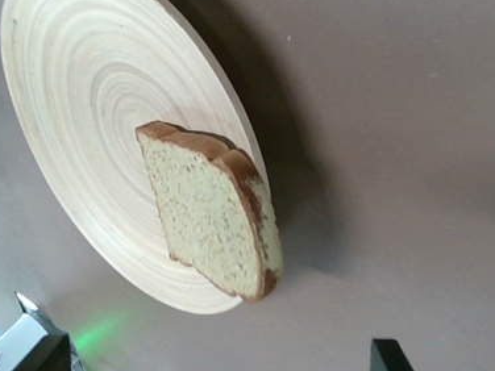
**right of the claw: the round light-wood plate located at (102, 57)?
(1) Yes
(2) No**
2

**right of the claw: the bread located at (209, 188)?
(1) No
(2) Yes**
1

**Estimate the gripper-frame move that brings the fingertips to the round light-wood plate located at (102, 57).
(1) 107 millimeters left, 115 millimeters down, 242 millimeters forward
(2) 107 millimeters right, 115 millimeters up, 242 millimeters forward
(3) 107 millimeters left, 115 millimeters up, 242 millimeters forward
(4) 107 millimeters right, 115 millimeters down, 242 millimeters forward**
3

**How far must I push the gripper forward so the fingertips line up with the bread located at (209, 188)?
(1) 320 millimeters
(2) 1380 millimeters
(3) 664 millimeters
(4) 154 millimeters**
4

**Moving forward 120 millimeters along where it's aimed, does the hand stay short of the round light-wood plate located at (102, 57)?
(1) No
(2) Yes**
2

